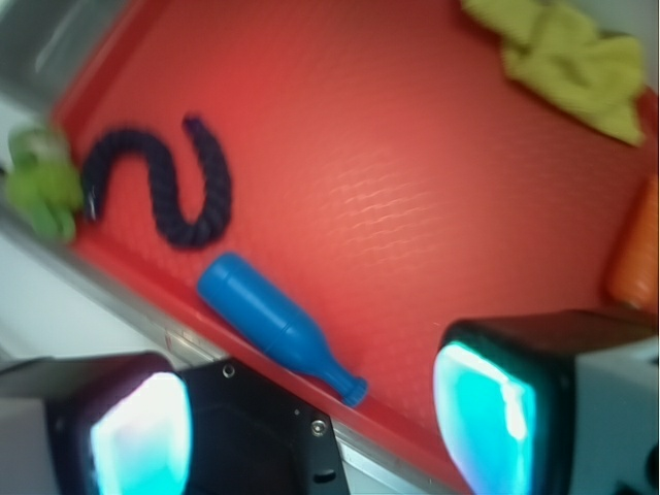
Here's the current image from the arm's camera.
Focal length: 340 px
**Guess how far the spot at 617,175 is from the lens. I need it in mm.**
The depth is 202 millimeters.

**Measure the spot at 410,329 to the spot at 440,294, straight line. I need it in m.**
It's about 0.027 meters.

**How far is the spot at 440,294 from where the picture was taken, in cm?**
19.6 centimeters from the camera.

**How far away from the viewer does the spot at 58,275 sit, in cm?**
Estimated at 19.8 centimeters.

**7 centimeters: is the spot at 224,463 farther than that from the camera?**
yep

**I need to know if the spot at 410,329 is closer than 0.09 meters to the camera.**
nope

